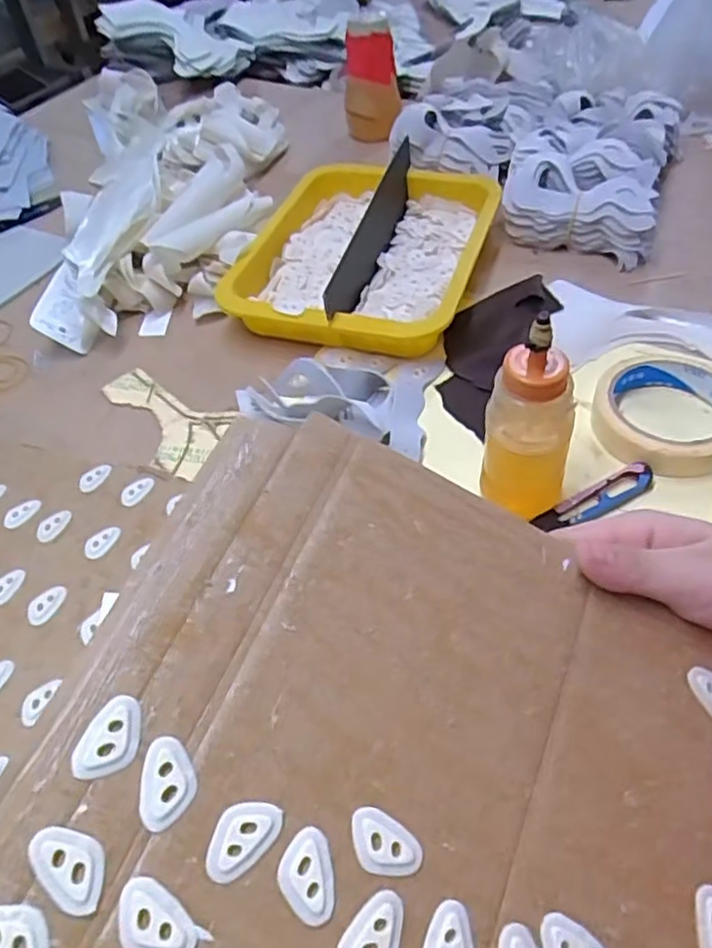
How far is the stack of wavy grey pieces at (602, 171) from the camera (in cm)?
69.9
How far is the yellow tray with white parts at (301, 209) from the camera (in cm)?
63.3
